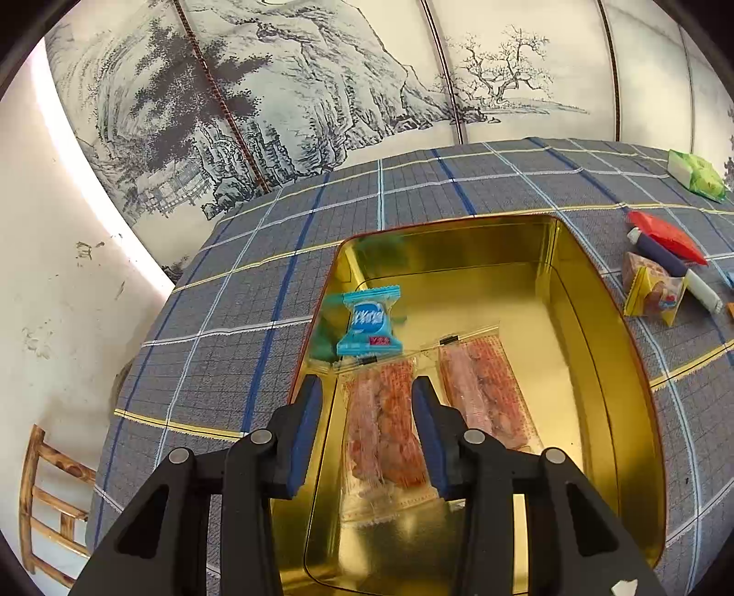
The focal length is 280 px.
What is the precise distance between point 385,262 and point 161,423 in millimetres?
263

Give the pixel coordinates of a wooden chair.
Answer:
[46,499]

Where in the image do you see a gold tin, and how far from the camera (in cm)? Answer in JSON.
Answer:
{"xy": [596, 284], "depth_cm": 12.8}

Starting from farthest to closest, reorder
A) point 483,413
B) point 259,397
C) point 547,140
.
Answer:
1. point 547,140
2. point 259,397
3. point 483,413

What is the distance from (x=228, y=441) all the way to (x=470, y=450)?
0.595 ft

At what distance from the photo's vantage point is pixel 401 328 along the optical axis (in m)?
0.21

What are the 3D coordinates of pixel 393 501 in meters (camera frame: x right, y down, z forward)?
(0.015, 0.099, 0.123)

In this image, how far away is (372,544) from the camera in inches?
4.45

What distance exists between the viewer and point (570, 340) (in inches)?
6.09

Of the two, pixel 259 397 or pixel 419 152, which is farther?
pixel 419 152

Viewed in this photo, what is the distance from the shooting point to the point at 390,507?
0.12 m

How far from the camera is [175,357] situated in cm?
26.7

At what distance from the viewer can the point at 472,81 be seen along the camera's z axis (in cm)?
44.0

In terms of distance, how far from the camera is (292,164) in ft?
1.94

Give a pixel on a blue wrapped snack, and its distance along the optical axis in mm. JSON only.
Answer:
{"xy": [369, 321], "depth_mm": 184}

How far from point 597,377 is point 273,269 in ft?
1.07

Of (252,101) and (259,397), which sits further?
(252,101)

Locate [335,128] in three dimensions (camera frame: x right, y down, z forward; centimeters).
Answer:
(-6.7, -41.2, 53.6)

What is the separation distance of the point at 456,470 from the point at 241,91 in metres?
0.71

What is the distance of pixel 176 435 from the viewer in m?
0.19
